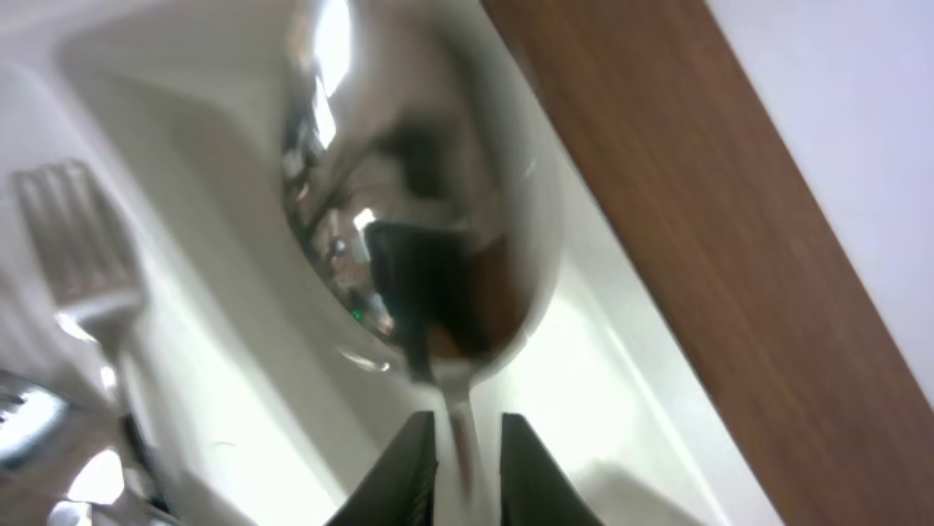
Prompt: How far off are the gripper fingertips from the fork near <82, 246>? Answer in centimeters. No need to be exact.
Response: Close to 15 centimeters.

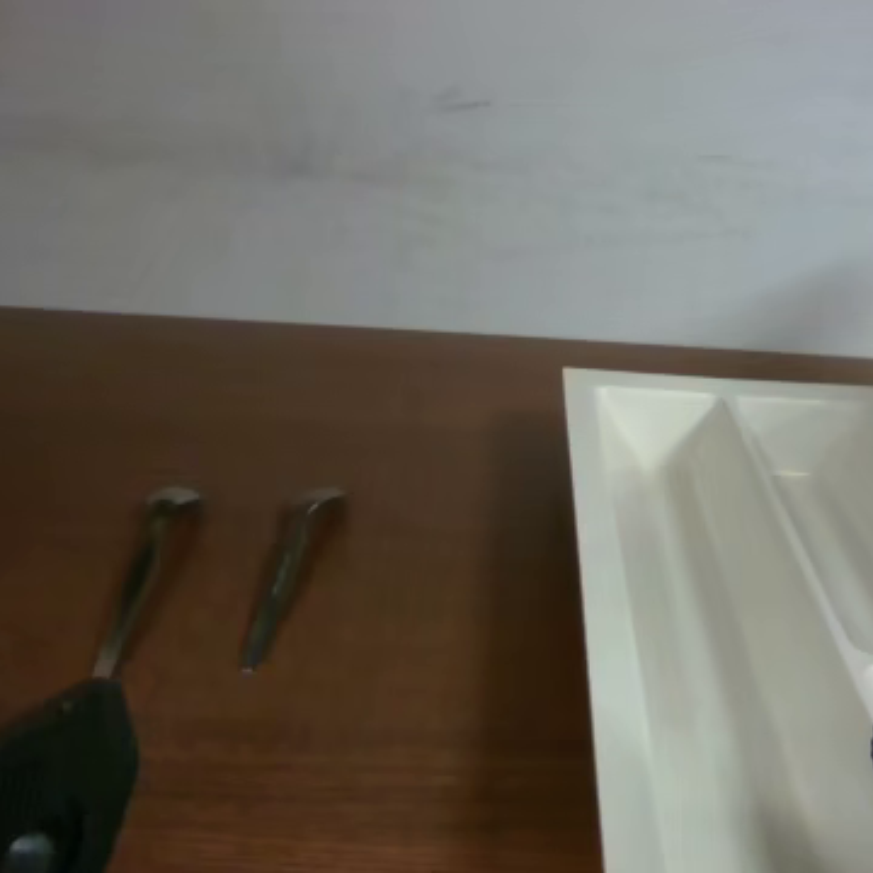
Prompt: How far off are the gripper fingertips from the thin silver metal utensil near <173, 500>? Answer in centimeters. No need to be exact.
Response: Close to 36 centimeters.

